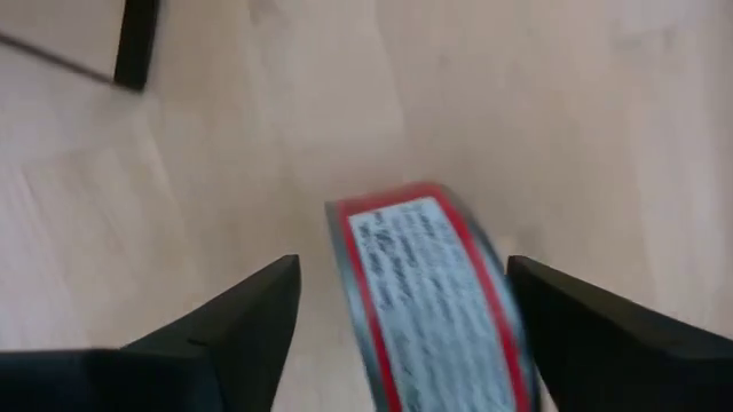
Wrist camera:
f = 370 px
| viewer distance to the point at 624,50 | 15.5 centimeters. |
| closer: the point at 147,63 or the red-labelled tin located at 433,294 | The red-labelled tin located at 433,294. |
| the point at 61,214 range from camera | 13.4 centimeters. |
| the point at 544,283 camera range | 8.6 centimeters. |
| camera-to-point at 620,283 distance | 16.6 centimeters. |
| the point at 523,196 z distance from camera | 15.5 centimeters. |
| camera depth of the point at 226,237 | 14.3 centimeters. |
